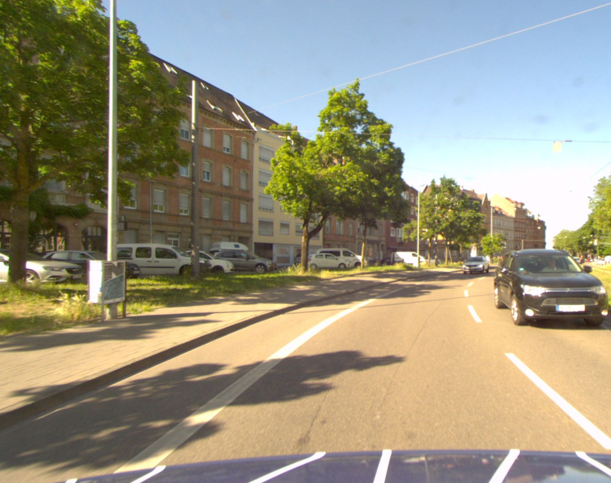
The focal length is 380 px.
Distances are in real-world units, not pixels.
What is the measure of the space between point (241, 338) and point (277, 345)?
1075 mm

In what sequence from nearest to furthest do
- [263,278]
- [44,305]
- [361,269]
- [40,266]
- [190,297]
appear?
[44,305] → [190,297] → [40,266] → [263,278] → [361,269]

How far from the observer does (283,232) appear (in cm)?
4703

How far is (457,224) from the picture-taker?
45354mm

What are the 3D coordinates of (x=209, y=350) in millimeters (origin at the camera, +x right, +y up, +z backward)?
(-1649, -2001, -7309)

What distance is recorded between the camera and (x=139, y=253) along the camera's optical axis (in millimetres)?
20894

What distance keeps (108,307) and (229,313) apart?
279 cm

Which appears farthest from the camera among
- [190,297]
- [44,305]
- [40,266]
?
[40,266]

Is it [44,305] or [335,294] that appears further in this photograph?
[335,294]

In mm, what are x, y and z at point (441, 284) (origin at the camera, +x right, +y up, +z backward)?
(7894, -2460, -20526)

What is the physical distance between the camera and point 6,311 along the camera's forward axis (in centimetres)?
1102

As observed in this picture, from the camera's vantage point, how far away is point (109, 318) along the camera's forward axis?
901cm

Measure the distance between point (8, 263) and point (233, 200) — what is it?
85.6 feet

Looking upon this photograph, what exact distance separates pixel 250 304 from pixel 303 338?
4759 mm

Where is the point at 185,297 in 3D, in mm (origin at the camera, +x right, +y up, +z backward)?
(-3824, -1925, -13847)

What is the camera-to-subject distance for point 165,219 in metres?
35.0

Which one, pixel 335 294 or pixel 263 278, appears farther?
pixel 263 278

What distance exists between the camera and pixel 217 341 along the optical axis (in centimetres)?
784

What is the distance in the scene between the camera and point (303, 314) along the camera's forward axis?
11.3 metres

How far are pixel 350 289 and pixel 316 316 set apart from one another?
773cm

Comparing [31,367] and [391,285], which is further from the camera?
[391,285]

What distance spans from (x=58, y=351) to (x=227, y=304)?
5.89 metres

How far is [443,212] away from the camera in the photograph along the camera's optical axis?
137 feet
